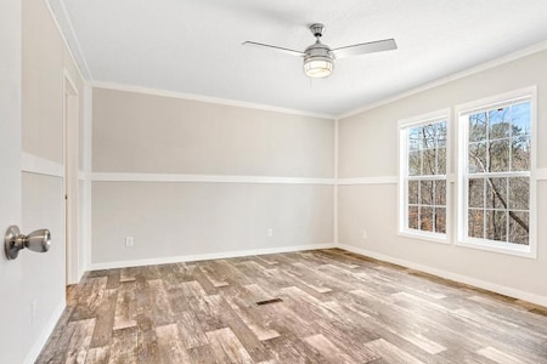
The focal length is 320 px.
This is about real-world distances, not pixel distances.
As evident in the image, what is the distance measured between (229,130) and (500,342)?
4.22 meters

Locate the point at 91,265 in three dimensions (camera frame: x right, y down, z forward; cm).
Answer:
(-232, 108, 428)

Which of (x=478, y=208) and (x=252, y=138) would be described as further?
(x=252, y=138)

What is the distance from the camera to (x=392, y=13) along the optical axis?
2.49 m

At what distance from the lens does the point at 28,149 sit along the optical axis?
80.0 inches

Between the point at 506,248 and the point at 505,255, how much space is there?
0.27 ft

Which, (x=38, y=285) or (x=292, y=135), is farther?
(x=292, y=135)

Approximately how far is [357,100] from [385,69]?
125 centimetres

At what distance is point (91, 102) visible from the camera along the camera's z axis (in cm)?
435

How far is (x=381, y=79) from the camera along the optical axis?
3896 millimetres

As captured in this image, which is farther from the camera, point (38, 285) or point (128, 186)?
point (128, 186)

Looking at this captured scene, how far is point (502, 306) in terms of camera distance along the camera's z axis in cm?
273

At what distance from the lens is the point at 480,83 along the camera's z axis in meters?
3.36

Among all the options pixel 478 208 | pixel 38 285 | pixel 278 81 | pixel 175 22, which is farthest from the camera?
pixel 278 81

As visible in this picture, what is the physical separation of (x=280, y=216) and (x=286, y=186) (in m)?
0.54

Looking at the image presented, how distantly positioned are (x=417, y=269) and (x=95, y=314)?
3673 millimetres

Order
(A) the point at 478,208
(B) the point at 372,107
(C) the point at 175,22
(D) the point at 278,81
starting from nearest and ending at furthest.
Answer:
(C) the point at 175,22 < (A) the point at 478,208 < (D) the point at 278,81 < (B) the point at 372,107

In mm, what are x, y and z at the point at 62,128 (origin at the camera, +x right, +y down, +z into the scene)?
(-1780, -455, 2905)

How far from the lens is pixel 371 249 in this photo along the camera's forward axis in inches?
195

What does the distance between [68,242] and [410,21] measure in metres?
4.15

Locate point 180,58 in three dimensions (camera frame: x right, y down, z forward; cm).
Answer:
(-97, -132, 355)

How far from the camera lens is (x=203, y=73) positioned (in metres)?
3.95

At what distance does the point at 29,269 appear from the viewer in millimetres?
2052
